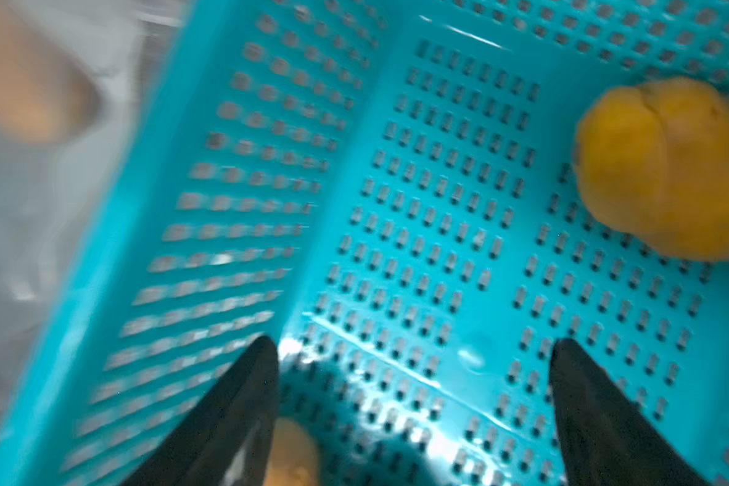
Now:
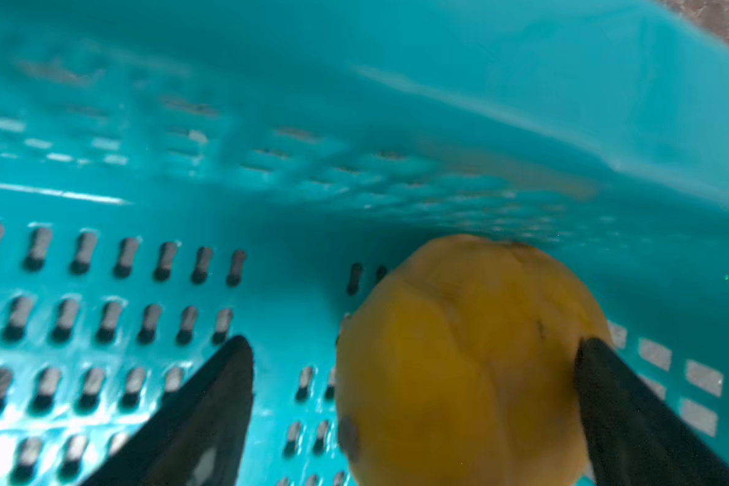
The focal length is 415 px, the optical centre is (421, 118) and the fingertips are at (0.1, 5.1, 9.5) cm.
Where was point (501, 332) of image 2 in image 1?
[678, 107]
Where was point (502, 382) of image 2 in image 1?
[671, 130]
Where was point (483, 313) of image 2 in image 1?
[667, 96]
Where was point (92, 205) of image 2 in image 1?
[476, 46]
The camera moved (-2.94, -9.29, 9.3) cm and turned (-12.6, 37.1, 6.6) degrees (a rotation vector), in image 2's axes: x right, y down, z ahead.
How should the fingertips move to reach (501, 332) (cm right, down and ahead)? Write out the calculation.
Match in image 1: (678, 107)
Lens distortion: small
Corrected for the turn = (678, 107) rotated by (12.6, -37.1, -6.6) degrees = (377, 8)
Parallax in y = 8 - 332 = -324 px
Pixels from centre = 8 - 118 = -110 px
Depth = (focal length * move down - pixels from centre * move ahead) / parallax = (415 * (-9.29) - (-110) * 9.3) / (-324) = (-3855.35 - (-1023)) / (-324) = -2832.35 / (-324) = 8.7 cm
Right of the camera ~ 1.7 cm
Down from the camera ~ 4.2 cm
From the fingertips = (right, down, depth) - fingertips = (1.7, 4.2, 8.7) - (0.1, 5.1, 9.5) = (1.6, -0.9, -0.8) cm
Between the fingers? maybe
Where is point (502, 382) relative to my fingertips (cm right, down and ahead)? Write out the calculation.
Match in image 1: (671, 130)
Lens distortion: small
Corrected for the turn = (671, 130) rotated by (12.6, -37.1, -6.6) degrees = (373, 29)
Parallax in y = 29 - 382 = -353 px
Pixels from centre = 29 - 118 = -89 px
Depth = (focal length * move down - pixels from centre * move ahead) / parallax = (415 * (-9.29) - (-89) * 9.3) / (-353) = (-3855.35 - (-827.7)) / (-353) = -3027.65 / (-353) = 8.6 cm
Right of the camera ~ 1.7 cm
Down from the camera ~ 5.1 cm
From the fingertips = (right, down, depth) - fingertips = (1.7, 5.1, 8.6) - (0.1, 5.1, 9.5) = (1.6, 0.0, -0.9) cm
Between the fingers? yes
